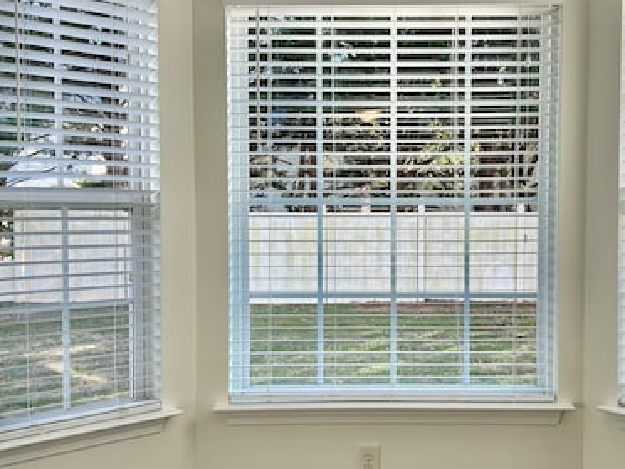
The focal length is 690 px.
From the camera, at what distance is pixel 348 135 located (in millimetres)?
2582

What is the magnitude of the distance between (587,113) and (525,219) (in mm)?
455

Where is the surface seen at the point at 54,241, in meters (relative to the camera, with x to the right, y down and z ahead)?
(-0.85, 0.02, 2.41)

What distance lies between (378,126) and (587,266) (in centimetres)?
94

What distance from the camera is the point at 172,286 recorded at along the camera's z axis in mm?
2609

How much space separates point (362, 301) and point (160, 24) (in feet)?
4.11

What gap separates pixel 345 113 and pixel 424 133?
0.30m

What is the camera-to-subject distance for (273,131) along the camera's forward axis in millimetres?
2613

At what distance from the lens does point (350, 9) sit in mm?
2544

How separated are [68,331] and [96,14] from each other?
1091 millimetres

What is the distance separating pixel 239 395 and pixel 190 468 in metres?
0.33

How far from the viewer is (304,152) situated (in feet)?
8.55

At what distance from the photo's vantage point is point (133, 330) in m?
2.58

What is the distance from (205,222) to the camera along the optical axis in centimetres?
265

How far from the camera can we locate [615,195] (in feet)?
7.92

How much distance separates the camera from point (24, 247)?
2.37 metres

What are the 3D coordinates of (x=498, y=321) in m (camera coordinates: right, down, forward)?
(0.71, 0.33, 2.58)

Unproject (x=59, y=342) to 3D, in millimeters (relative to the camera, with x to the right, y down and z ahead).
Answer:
(-851, 366, 2446)
